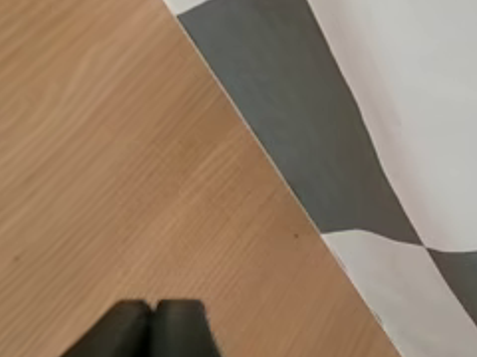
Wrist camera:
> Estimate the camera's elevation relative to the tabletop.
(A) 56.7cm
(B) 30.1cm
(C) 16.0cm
(B) 30.1cm
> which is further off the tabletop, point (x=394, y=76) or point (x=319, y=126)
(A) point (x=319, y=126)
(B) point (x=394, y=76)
(B) point (x=394, y=76)
